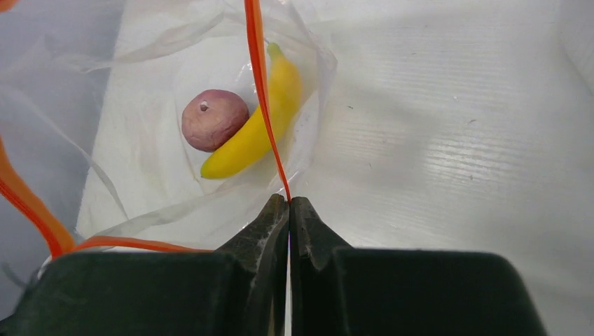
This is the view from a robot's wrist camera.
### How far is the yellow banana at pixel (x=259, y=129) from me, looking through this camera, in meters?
0.291 meters

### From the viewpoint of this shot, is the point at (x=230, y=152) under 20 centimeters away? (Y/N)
N

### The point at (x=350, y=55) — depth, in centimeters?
30.8 centimeters

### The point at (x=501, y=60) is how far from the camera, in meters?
0.237 meters

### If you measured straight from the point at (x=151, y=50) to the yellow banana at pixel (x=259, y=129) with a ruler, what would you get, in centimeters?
33.5 centimeters

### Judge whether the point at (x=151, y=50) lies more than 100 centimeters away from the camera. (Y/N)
N

